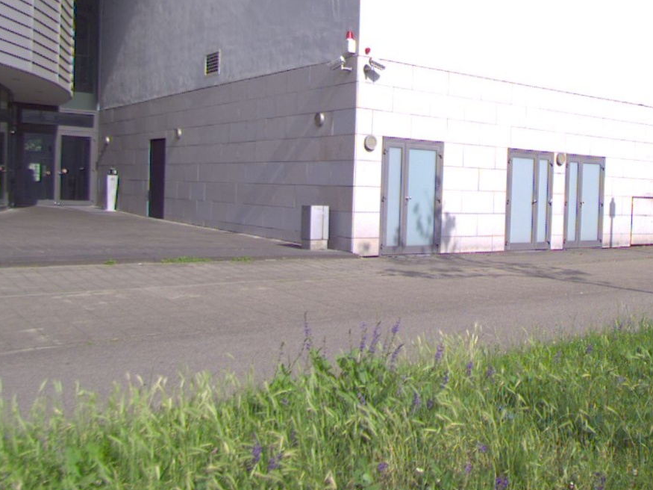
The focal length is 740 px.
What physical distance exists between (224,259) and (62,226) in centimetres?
575

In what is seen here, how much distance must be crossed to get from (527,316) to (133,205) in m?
18.1

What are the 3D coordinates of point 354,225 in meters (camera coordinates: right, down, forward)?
(0.55, -0.34, 13.64)

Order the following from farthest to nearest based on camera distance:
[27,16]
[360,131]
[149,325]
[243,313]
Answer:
1. [27,16]
2. [360,131]
3. [243,313]
4. [149,325]

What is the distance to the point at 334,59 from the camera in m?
13.5

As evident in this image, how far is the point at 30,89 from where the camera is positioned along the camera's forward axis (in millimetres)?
22416

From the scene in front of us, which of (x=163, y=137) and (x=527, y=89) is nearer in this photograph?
(x=527, y=89)

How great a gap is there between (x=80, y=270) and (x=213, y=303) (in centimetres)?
288

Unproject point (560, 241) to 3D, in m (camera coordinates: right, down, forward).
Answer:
(5.39, -0.06, 16.61)

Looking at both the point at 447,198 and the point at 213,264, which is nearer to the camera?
the point at 213,264

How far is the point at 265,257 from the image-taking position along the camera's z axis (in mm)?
12443

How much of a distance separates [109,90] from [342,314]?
66.9 ft

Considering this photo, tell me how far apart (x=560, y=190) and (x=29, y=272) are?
11221mm

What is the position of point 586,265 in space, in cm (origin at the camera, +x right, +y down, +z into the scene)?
(471, 37, 1295)

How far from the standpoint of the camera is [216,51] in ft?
61.5

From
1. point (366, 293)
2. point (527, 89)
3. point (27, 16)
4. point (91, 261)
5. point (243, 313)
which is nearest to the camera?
point (243, 313)

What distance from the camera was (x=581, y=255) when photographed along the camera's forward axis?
48.1 ft

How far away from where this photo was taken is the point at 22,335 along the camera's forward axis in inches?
263

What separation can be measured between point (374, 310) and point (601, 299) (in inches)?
121

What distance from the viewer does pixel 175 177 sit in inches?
826

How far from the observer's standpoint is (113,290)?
886 cm

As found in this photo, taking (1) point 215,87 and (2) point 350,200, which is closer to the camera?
(2) point 350,200

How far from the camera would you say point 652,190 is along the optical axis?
60.5ft
